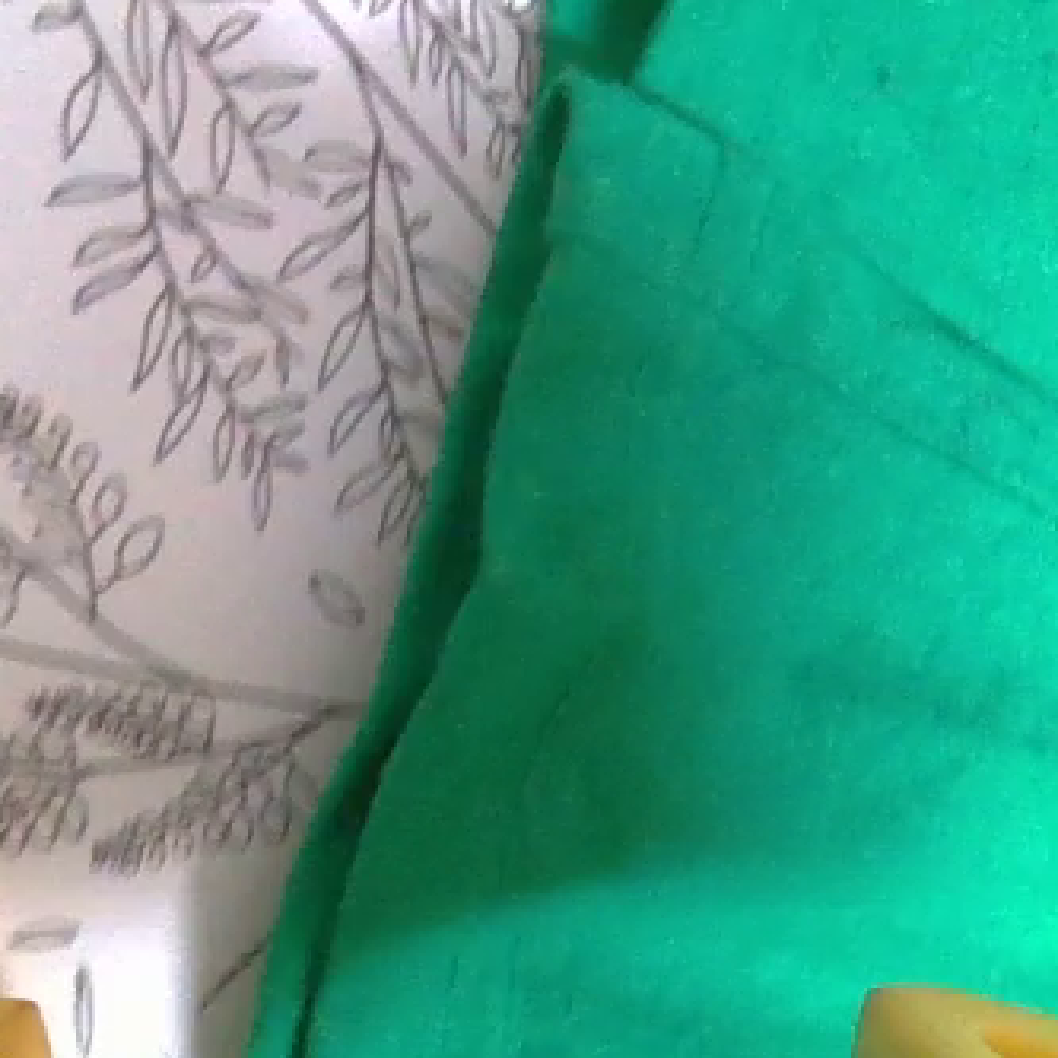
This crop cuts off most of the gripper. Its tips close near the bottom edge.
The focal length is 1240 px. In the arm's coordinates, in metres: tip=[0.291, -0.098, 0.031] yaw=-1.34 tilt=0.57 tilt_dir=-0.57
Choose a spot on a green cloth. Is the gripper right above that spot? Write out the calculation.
Green cloth: at (922, 586)
Where the gripper would land: (373, 974)
Gap right in the image ≈ 0.059 m
Gap up in the image ≈ 0.032 m
Image right, in the arm's axes = (cos(yaw), sin(yaw)) = (cos(-1.34), sin(-1.34)) = (0.229, -0.973)
Image up, in the arm's axes = (-sin(yaw), cos(yaw)) = (0.973, 0.229)
Move = gap right × image right + gap up × image up = 0.059 × (0.229, -0.973) + 0.032 × (0.973, 0.229) = (0.045, -0.050) m
Target = tip + move = (0.291, -0.098) + (0.045, -0.050) = (0.336, -0.148) m
Distance to move = √(0.045² + (-0.050)²) = 0.067 m
Lined up (within 0.02 m)? 0.067 ≥ 0.02, so no
